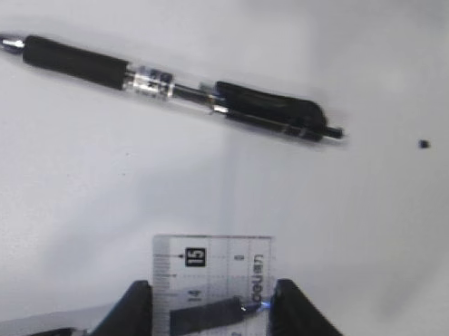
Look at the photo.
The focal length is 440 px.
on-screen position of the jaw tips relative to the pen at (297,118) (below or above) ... Below
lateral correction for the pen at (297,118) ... Right
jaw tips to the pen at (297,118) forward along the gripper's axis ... 0.080 metres
